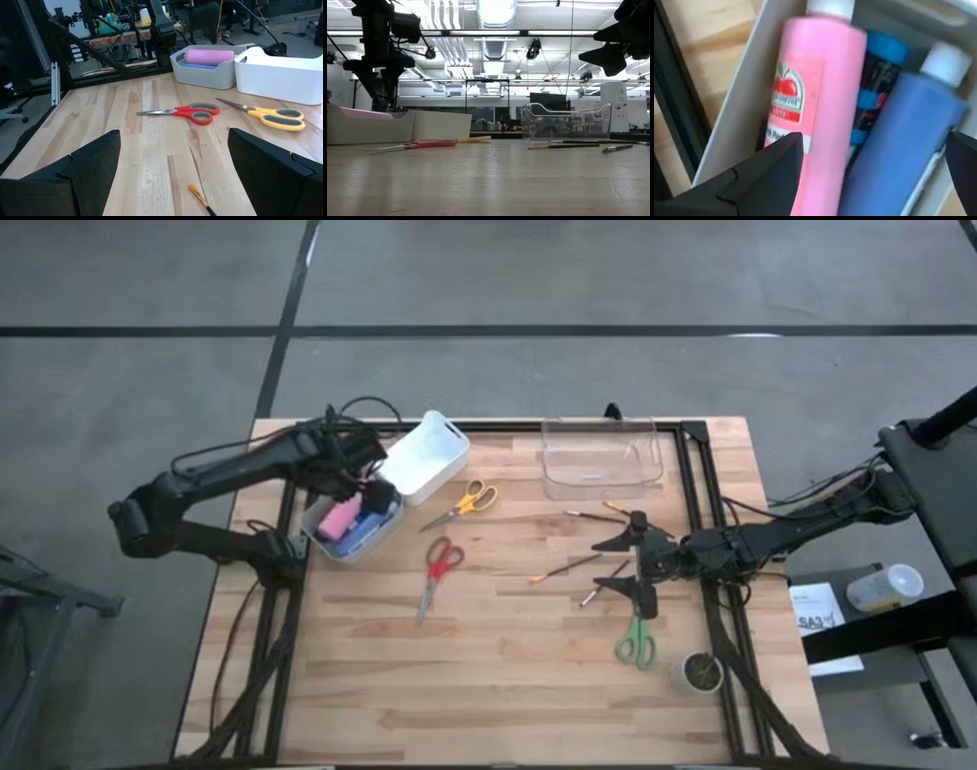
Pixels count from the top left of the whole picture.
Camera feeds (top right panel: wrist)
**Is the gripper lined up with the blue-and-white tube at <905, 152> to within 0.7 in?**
no

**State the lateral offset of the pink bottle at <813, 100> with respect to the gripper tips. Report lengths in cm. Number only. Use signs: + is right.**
-2.9

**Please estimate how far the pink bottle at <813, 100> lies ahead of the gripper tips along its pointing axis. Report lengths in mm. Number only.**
39

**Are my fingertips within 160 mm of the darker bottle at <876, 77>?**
yes

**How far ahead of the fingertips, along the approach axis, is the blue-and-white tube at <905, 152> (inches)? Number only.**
2.1

